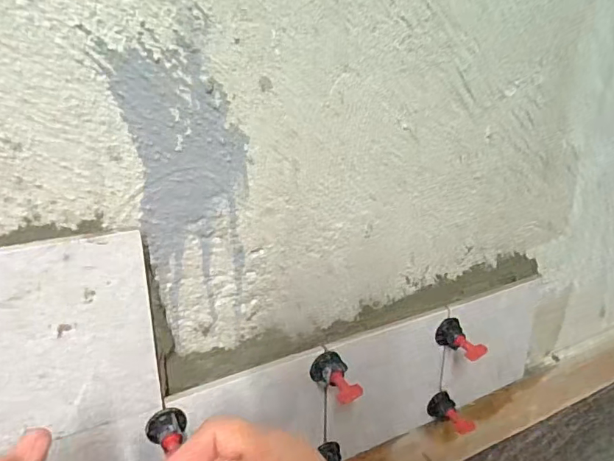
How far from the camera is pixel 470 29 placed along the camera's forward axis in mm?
425

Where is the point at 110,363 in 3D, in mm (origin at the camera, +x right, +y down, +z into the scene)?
(-141, 96, 348)

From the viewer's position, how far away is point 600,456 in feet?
3.043

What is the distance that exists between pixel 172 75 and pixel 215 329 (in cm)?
20.5

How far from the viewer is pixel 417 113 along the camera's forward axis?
42.9 cm

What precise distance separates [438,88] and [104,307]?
1.076 feet

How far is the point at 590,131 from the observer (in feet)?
1.826

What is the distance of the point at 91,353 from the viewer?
1.109 ft

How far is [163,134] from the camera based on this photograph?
1.089ft

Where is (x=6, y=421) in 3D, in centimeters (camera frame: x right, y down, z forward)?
(-20.2, 12.8, 32.5)

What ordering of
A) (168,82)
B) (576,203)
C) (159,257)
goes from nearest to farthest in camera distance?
1. (168,82)
2. (159,257)
3. (576,203)

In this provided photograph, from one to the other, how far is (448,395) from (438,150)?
0.291m

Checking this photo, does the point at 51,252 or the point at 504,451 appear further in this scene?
the point at 504,451

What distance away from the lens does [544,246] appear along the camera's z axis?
592mm

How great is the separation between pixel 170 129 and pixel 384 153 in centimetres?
18.8

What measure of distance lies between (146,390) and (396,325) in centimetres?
24.4

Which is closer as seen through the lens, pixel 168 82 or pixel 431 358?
pixel 168 82

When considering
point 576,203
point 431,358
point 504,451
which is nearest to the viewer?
point 431,358

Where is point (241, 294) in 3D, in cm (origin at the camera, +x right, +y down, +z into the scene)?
(-5.6, 5.4, 40.8)

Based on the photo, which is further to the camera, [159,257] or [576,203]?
[576,203]

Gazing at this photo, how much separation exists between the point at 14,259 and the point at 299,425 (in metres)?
0.290

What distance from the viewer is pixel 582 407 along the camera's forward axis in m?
0.799

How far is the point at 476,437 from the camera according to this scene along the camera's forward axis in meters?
0.633
